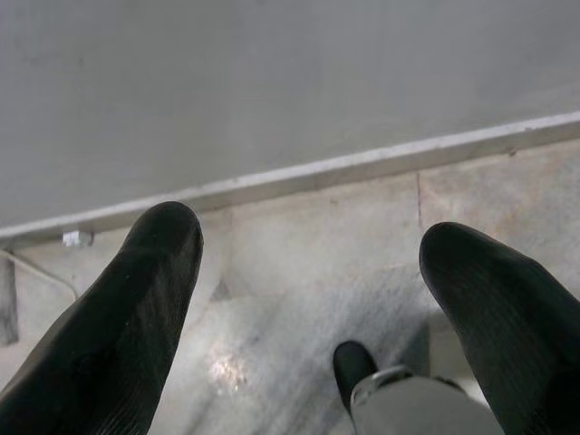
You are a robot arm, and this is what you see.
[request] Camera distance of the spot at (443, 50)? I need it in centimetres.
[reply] 41.3 cm
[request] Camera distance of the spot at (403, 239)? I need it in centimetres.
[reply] 69.1 cm
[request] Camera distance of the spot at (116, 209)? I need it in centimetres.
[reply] 66.8 cm
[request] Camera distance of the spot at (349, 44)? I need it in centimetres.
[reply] 38.1 cm
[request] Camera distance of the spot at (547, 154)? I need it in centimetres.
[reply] 70.3 cm
